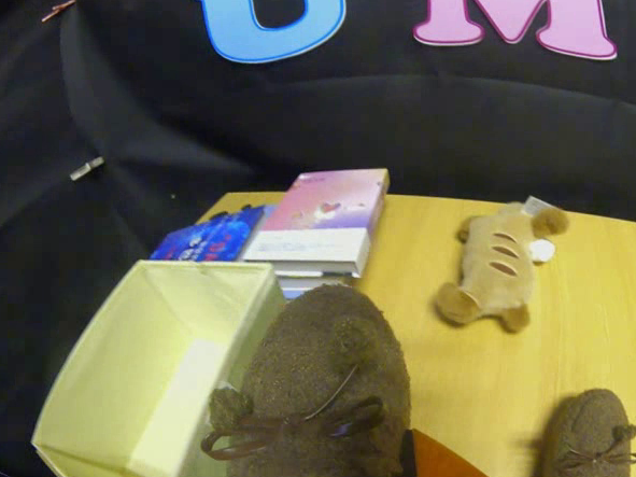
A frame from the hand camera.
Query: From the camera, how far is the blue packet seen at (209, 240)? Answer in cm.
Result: 59.6cm.
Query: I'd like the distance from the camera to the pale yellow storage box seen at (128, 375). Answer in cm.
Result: 36.8cm or so.
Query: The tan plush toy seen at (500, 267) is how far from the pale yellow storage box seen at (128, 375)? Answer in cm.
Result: Approximately 48.3cm.
